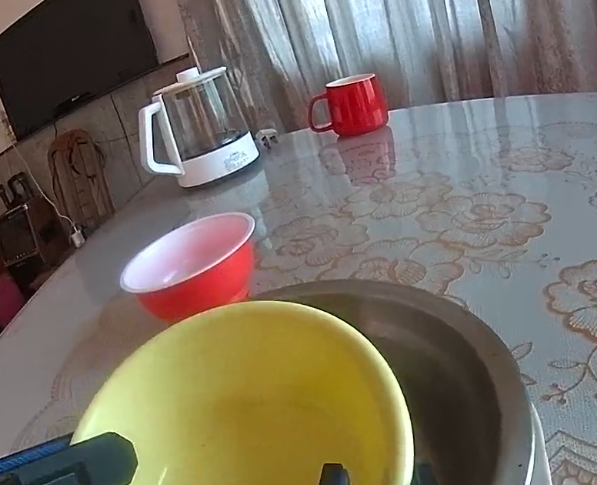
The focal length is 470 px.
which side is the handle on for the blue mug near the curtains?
the mug is red, not blue
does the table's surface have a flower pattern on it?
yes, there are flowers patterned across the table's surface.
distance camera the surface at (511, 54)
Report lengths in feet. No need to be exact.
5 feet.
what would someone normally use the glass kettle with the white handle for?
it's normally used for boiling water, like for tea.
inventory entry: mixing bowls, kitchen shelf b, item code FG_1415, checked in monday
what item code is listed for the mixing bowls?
the item code listed for the mixing bowls is FG_1415.
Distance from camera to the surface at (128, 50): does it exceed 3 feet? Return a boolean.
True
